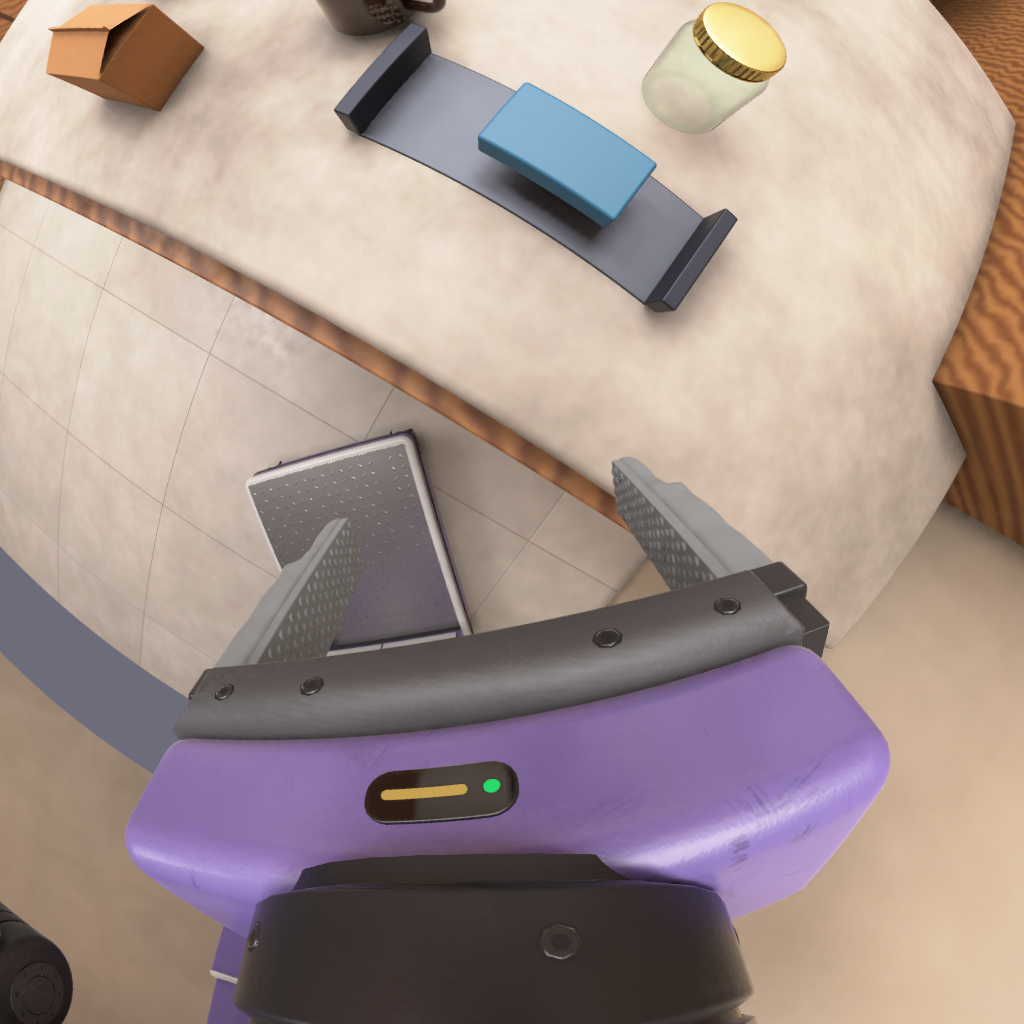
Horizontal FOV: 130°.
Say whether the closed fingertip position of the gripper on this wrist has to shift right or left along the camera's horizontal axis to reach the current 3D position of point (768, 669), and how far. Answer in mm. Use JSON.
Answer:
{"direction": "right", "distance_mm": 46}

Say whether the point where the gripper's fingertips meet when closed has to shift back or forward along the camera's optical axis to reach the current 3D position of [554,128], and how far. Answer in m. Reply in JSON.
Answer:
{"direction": "forward", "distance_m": 0.037}

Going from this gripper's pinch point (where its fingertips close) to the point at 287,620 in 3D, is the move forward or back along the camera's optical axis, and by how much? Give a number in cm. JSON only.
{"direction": "back", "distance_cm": 7.0}

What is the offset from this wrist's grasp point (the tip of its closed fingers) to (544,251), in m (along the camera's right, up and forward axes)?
(0.037, 0.203, 0.124)

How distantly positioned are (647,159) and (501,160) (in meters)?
0.100

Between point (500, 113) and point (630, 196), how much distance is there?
10.5 centimetres

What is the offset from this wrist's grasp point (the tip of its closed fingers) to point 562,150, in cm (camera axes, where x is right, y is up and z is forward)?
(4.5, 23.9, 4.4)

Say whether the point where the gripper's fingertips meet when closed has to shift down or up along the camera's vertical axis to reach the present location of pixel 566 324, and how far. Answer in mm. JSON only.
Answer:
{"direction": "up", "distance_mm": 149}

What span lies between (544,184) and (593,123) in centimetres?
5.8

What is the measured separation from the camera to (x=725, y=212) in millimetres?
262

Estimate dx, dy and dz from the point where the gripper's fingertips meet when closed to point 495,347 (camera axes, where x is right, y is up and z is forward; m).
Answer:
(-0.001, 0.130, 0.151)

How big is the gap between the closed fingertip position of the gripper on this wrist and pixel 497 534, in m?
1.239

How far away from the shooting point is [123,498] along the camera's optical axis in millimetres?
1283

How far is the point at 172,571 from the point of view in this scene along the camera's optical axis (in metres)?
1.409

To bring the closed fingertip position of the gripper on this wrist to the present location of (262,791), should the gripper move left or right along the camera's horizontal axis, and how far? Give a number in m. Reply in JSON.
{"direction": "left", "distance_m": 0.022}

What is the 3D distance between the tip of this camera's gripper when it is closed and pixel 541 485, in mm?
1190

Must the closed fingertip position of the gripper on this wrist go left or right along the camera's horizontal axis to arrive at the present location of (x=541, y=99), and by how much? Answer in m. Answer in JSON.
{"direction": "right", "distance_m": 0.032}

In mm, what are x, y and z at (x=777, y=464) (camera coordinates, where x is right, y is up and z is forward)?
(259, 46, 387)

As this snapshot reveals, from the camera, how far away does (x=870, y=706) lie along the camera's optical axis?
1.842 feet

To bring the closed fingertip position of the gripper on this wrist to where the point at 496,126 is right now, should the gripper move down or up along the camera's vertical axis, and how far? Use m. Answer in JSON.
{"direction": "up", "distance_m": 0.254}
